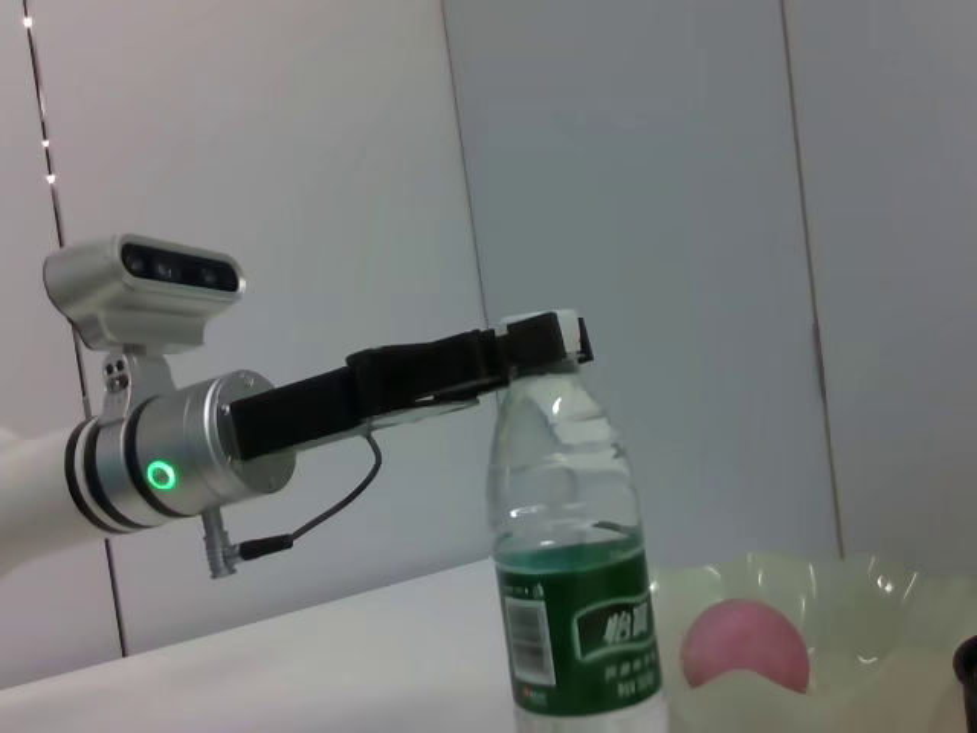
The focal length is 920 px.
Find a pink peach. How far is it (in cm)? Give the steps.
Location: (742, 645)
Endpoints: (683, 641), (805, 647)
Span in pixels = sqrt((805 - 683)^2 + (647 - 641)^2) = 122 px
Actual span: about 6.5 cm
Distance = focal length * actual span / span in pixels = 920 * 6.5 / 122 = 49.0 cm
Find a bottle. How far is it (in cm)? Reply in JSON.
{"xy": [574, 565], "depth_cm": 33.7}
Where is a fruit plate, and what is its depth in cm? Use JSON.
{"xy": [855, 587], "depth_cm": 58.4}
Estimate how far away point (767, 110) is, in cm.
61.9
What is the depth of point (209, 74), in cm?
83.3
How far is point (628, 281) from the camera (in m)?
0.759
